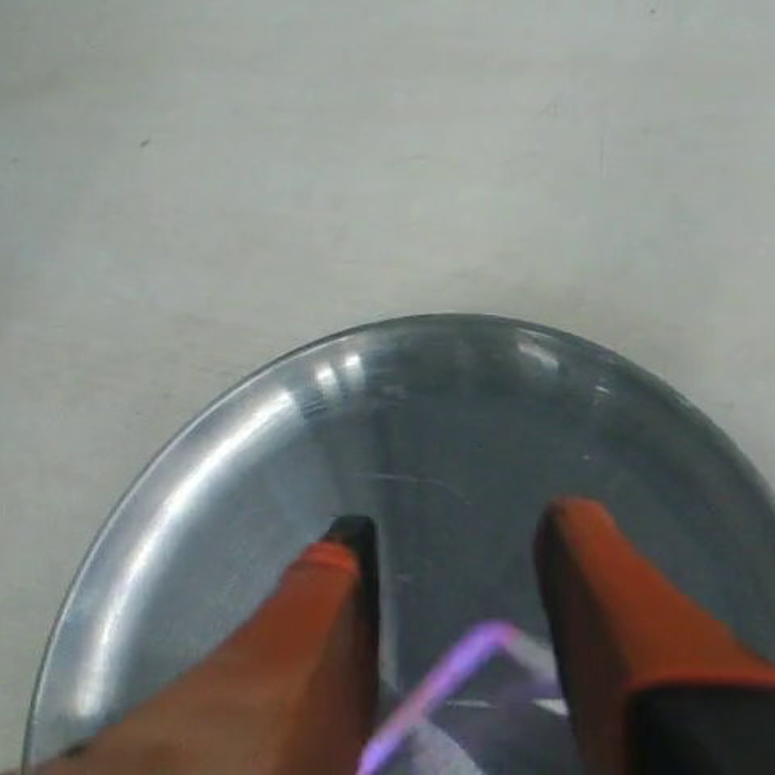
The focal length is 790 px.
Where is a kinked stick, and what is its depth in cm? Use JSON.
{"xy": [460, 669], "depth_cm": 26.0}
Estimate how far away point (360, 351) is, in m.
0.298
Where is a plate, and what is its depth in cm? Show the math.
Position in the image: (183, 469)
Endpoints: (397, 319), (431, 661)
Span in the image = √((431 - 397)² + (661 - 319)²) = 344 px
True span ≈ 12.0 cm
Distance = focal length × true span / span in the image = 790 × 12.0 / 344 = 27.6 cm
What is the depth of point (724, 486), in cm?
25.9
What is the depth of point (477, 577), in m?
0.270
